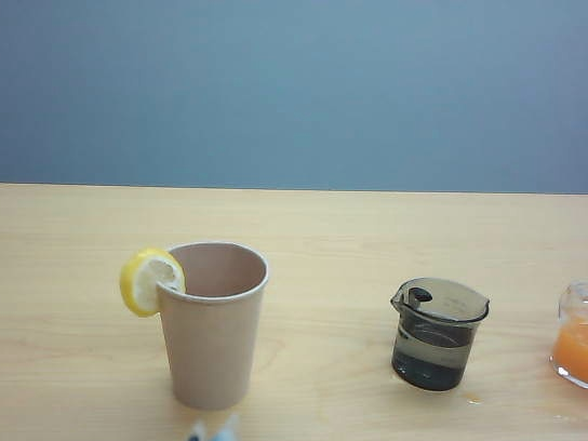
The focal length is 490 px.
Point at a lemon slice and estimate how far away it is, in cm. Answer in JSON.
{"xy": [146, 281], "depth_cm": 27.9}
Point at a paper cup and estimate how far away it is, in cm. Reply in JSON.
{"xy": [212, 324], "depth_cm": 28.1}
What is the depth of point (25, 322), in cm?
40.7
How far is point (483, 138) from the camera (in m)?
0.701
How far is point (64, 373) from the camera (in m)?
0.352
